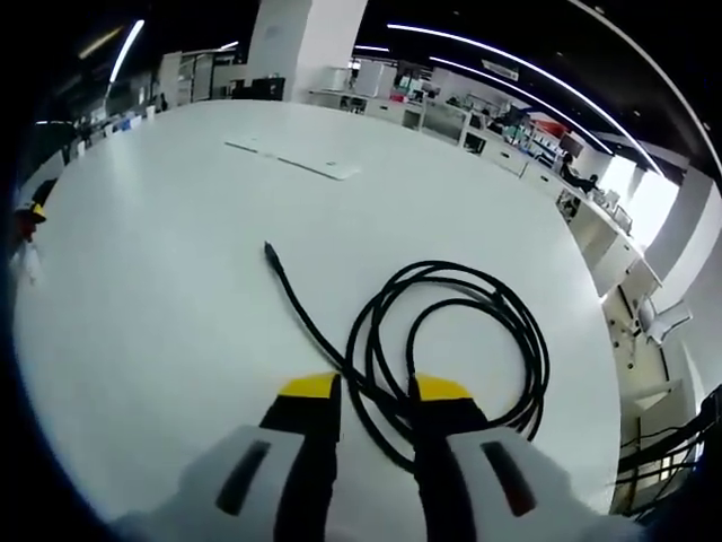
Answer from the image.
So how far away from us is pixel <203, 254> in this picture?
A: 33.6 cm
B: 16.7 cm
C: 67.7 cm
B
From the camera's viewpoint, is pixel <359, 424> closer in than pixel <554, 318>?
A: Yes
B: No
A
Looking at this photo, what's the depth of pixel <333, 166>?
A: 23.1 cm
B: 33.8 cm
B
